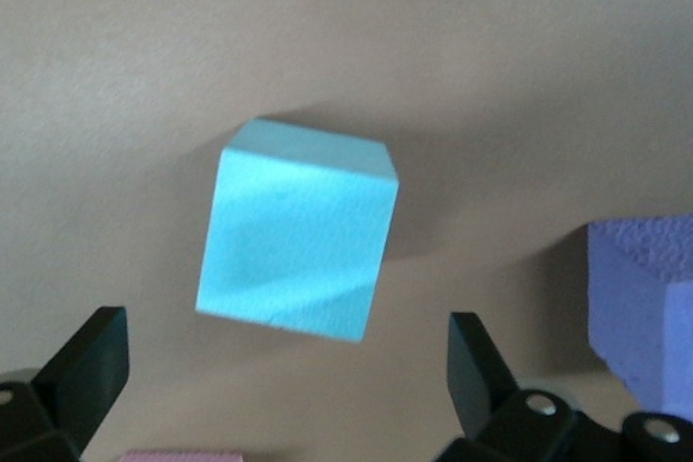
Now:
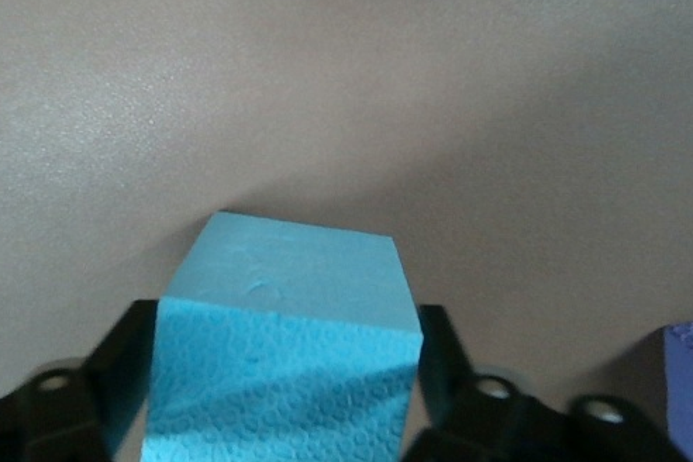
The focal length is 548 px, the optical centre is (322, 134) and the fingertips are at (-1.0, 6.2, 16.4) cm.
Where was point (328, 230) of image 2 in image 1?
[337, 135]
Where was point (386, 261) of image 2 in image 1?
[377, 153]
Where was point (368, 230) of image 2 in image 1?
[368, 137]
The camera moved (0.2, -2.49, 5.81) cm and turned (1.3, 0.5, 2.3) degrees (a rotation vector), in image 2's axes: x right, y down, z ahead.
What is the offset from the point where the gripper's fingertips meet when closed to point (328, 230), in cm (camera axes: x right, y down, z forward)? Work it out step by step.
Match in image 1: (337, 135)
Lens distortion: small
Without the rotation = (337, 135) rotated by (-1.3, -0.5, -2.3) degrees = (332, 147)
Shift in y = 147 - 230 = -83 px
Pixels from centre = 147 - 134 = 13 px
Depth = (focal length * move down - pixels from centre * move ahead) / shift = (548 * (-2.49) - 13 * 5.81) / (-83) = (-1364.52 - 75.53) / (-83) = -1440.05 / (-83) = 17.3 cm
Right of the camera = (x - centre x) * depth / focal length = (328 - 322) * 17.3 / 548 = 0.2 cm
Down from the camera = (y - centre y) * depth / focal length = (230 - 134) * 17.3 / 548 = 3.0 cm
Offset = (right, down, depth) - fingertips = (0.2, 3.0, 17.3) - (-1.0, 6.2, 16.4) = (1.2, -3.2, 0.9) cm
Between the fingers? no
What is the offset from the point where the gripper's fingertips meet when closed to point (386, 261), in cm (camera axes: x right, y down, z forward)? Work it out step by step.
Match in image 1: (377, 153)
Lens distortion: small
Without the rotation = (377, 153) rotated by (-1.3, -0.5, -2.3) degrees = (373, 163)
Shift in y = 163 - 261 = -98 px
Pixels from centre = 163 - 134 = 29 px
Depth = (focal length * move down - pixels from centre * move ahead) / shift = (548 * (-2.49) - 29 * 5.81) / (-98) = (-1364.52 - 168.49) / (-98) = -1533.01 / (-98) = 15.6 cm
Right of the camera = (x - centre x) * depth / focal length = (386 - 322) * 15.6 / 548 = 1.8 cm
Down from the camera = (y - centre y) * depth / focal length = (261 - 134) * 15.6 / 548 = 3.6 cm
Offset = (right, down, depth) - fingertips = (1.8, 3.6, 15.6) - (-1.0, 6.2, 16.4) = (2.8, -2.6, -0.8) cm
Between the fingers? no
